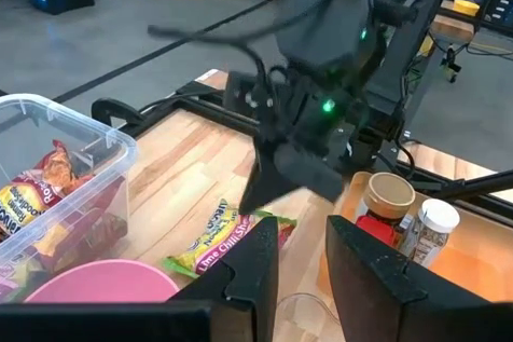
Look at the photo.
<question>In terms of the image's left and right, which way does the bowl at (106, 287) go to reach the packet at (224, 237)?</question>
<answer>right</answer>
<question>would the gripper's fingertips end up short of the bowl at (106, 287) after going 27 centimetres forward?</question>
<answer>No</answer>
